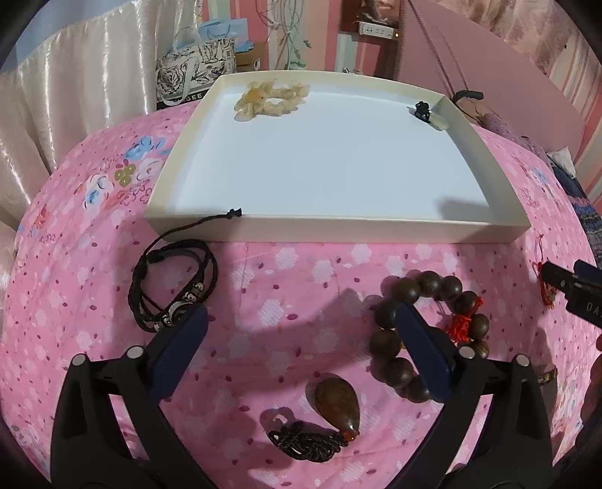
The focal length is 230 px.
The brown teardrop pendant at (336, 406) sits 0.102 metres from the camera.
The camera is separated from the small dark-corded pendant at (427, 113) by 0.248 metres.
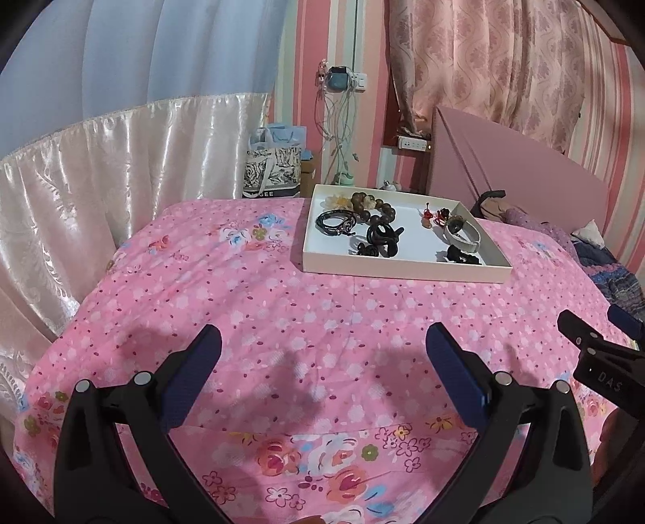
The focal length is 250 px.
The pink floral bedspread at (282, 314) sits 0.271 metres from the camera.
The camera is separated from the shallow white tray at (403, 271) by 0.321 metres.
